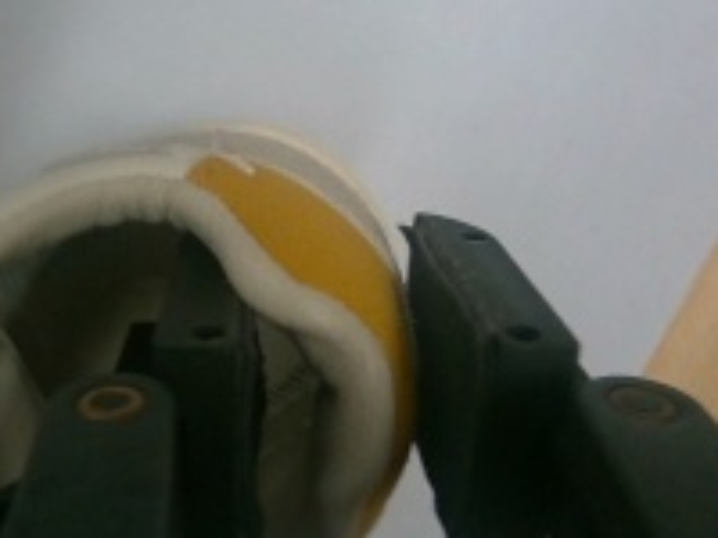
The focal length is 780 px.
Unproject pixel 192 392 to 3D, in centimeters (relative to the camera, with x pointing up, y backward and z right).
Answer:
(-1.2, -7.5, -1.6)

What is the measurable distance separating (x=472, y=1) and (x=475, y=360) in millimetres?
89

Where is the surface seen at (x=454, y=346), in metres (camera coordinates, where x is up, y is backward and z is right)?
(-0.008, -0.084, 0.010)

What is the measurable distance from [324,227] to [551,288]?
78mm

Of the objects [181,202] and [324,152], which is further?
[324,152]

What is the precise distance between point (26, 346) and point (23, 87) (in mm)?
45

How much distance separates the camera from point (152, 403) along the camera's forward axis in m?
0.070

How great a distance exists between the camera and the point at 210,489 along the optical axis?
7.6 cm

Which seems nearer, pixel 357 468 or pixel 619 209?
pixel 357 468

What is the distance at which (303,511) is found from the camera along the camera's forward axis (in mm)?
90

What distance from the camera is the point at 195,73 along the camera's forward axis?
135 mm

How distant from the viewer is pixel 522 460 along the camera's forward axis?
8.0 centimetres

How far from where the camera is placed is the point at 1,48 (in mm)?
127

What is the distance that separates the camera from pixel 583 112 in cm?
15.4

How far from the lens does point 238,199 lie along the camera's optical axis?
0.089 m

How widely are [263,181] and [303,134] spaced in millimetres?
50

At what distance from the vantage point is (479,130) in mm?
149

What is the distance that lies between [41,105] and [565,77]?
9.7 cm

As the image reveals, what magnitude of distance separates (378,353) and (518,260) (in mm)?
76

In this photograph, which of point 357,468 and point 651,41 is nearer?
point 357,468

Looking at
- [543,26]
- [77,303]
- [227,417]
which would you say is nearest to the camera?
[227,417]

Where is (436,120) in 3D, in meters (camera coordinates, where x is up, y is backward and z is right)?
(0.028, -0.147, 0.014)

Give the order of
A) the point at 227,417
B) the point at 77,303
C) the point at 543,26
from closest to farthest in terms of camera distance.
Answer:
the point at 227,417 < the point at 77,303 < the point at 543,26
